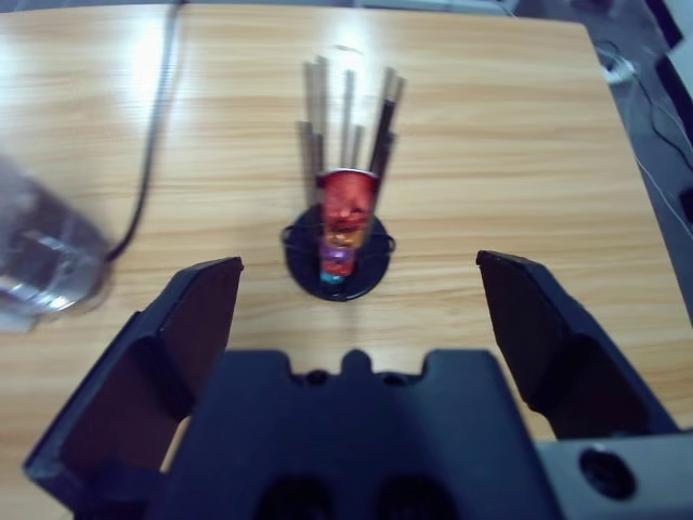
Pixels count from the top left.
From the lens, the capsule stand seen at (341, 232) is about twenty centimetres away.
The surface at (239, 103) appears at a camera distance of thirty-eight centimetres.
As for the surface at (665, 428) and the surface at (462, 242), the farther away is the surface at (462, 242).
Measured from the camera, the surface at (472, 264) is thirty-five centimetres away.
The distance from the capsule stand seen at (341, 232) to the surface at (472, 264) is twenty-one centimetres.
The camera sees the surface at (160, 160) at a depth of thirty-five centimetres.
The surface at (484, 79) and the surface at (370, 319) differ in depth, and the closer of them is the surface at (370, 319).
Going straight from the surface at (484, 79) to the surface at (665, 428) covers forty-nine centimetres.
